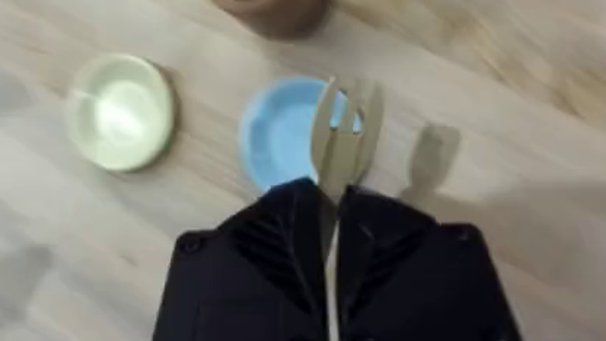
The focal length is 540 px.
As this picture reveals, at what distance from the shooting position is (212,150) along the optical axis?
0.358 metres

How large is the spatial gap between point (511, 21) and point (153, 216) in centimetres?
25.9

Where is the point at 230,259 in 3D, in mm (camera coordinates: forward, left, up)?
(156, 21, -25)

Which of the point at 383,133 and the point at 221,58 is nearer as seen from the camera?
the point at 383,133

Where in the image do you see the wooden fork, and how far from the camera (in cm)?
(340, 156), 19.6 cm

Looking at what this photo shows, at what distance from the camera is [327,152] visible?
19.7 cm

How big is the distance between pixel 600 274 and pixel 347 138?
0.185 m

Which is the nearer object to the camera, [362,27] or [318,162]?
[318,162]

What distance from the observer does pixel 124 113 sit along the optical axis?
0.374 metres

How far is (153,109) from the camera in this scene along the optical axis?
1.197ft

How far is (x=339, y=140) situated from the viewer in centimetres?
19.6

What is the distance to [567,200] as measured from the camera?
0.965 ft

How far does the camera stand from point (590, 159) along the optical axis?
291mm

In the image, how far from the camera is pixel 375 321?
129 millimetres

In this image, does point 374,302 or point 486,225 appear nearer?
point 374,302

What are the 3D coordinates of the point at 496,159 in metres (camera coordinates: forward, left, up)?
(0.305, -0.111, 0.006)

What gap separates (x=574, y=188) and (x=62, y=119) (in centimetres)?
34.1

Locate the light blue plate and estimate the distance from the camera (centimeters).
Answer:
(286,131), 33.9 centimeters

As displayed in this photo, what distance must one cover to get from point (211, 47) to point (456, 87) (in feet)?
0.534
